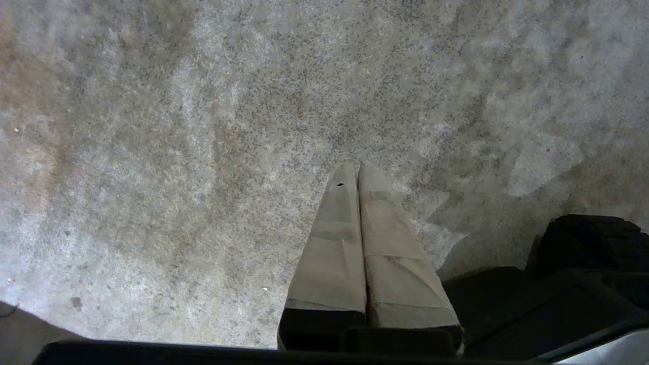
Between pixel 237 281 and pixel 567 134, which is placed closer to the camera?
pixel 567 134

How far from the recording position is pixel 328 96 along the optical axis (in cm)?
43.7

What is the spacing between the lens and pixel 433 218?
491mm

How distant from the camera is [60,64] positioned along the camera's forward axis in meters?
0.44

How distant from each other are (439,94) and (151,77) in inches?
15.01

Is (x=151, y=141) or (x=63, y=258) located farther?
(x=63, y=258)

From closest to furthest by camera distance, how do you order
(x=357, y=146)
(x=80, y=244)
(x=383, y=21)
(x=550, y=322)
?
(x=550, y=322)
(x=383, y=21)
(x=357, y=146)
(x=80, y=244)

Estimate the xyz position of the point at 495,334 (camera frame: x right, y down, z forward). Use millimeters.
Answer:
(165, 142, 316)

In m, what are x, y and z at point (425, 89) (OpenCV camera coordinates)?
(0.131, -0.128, 0.429)

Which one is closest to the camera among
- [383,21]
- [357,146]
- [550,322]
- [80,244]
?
[550,322]

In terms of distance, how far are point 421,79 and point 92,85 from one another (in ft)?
1.44

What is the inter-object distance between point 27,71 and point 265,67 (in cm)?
32.4

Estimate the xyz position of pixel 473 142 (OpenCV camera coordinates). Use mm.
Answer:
(203, -62, 450)

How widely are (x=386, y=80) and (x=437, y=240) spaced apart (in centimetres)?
25.0

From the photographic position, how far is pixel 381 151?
45.9 centimetres

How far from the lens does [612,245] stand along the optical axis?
37.4 centimetres

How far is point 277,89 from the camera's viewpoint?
436mm

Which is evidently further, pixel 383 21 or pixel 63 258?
pixel 63 258

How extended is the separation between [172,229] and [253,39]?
1.012 ft

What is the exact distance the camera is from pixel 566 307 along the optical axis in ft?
0.94

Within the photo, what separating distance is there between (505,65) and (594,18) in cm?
10.9

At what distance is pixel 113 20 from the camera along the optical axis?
1.363ft

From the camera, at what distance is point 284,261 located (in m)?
0.53
